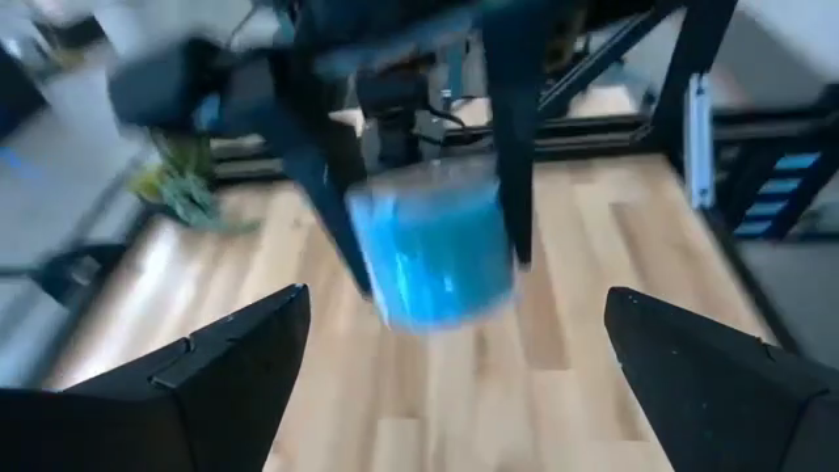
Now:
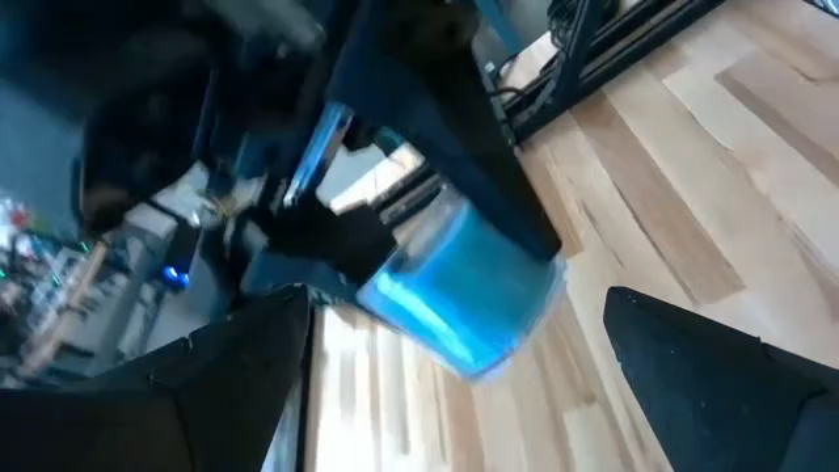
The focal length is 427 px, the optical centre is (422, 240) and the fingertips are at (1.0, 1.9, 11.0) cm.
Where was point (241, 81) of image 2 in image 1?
out of view
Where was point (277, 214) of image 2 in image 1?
[295, 73]
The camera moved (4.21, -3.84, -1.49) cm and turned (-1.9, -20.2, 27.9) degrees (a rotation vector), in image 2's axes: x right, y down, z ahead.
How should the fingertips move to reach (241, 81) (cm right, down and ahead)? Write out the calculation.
Same point in image 1: out of view, so can't triangulate
Depth by eye: about 12.3 cm
Right of the camera = (x - centre x) * depth / focal length = (241 - 422) * 12.3 / 427 = -5.2 cm
Down from the camera = (y - centre y) * depth / focal length = (81 - 240) * 12.3 / 427 = -4.6 cm
From the fingertips = (right, down, depth) - fingertips = (-5.2, -4.6, 12.3) - (1.0, 1.9, 11.0) = (-6.2, -6.5, 1.3) cm
Would closing now pinch that exact spot? no
